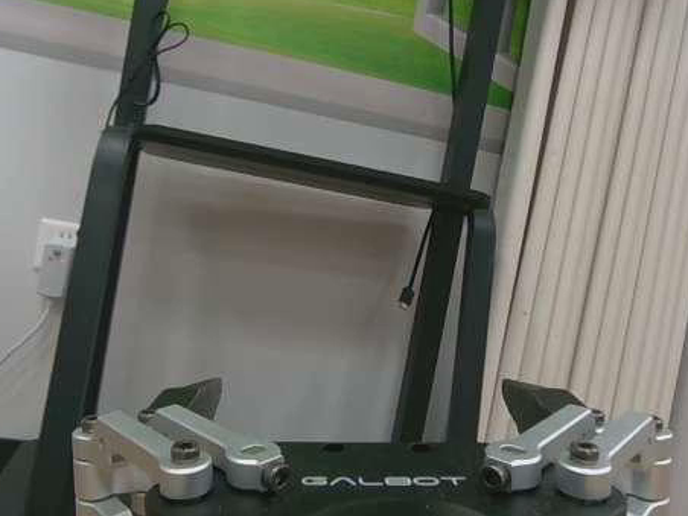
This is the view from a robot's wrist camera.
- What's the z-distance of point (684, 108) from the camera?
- 40.7 inches
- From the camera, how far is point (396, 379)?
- 44.4 inches
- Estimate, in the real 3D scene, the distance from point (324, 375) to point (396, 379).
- 5.4 inches
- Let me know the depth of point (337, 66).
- 41.4 inches
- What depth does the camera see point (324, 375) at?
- 43.3 inches
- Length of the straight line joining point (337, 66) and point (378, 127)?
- 5.1 inches
